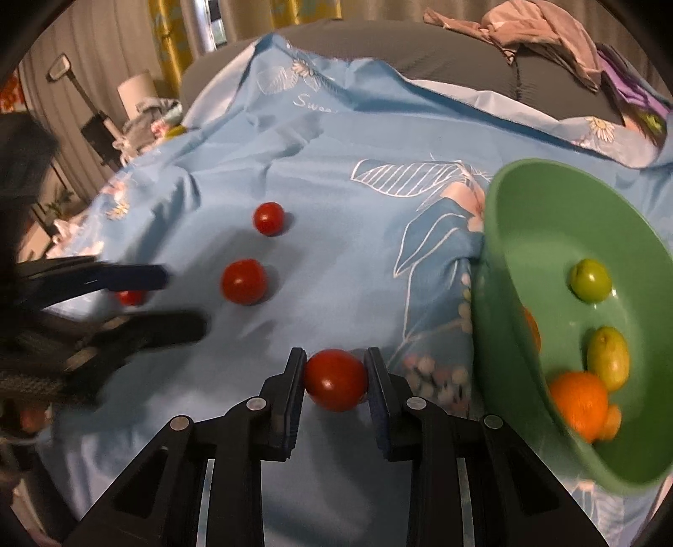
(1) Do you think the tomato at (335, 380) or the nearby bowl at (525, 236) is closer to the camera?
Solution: The tomato
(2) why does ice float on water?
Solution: Ice floats because it is less dense than liquid water.
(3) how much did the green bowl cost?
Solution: I can't tell what the bowl cost from a photo.
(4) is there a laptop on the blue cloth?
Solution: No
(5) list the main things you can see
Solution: Small red tomatoes, green bowl, orange and green items in it, blue floral cloth, black grippers
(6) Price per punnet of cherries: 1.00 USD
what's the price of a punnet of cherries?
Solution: A punnet of cherries costs 1.00 USD.
